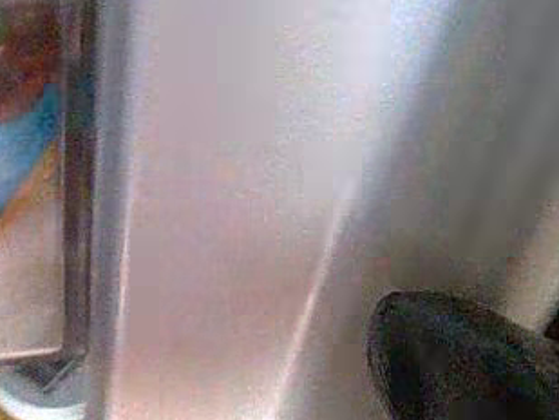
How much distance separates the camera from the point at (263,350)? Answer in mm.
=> 112
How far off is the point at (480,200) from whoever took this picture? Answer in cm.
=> 9.7
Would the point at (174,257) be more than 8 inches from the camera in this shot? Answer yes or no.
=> No.
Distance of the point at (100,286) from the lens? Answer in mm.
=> 106
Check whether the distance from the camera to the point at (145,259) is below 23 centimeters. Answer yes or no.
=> Yes.
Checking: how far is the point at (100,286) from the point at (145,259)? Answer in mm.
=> 12
